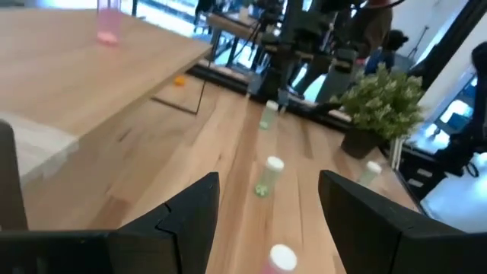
Supposing the image were spun a quarter turn four times, would the pink white-capped bottle near (110,17) lie to the left or right of the white cap near (283,258)?
Answer: left
To put the white cap near (283,258) on the opposite side of the pink white-capped bottle near (110,17) in the camera's view, should it be moved right or left?
Answer: left
